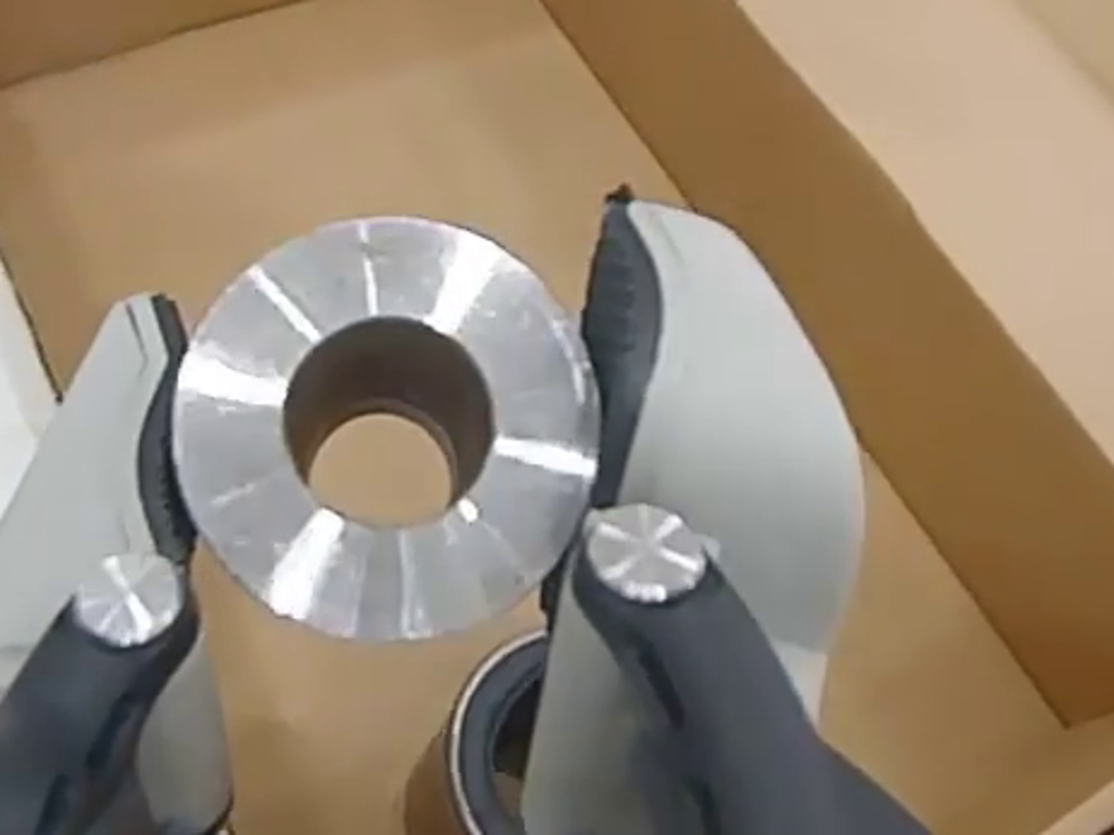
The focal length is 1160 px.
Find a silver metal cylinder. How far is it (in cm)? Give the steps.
Position in the image: (407, 318)
Endpoints: (383, 220), (383, 641)
Span in pixels = 641 − 220 = 421 px
True span ≈ 4.0 cm
Distance = focal length × true span ÷ span in pixels = 1160 × 4.0 ÷ 421 = 11.0 cm
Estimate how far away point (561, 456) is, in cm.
10.8
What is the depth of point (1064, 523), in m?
0.274
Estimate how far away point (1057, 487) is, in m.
0.273
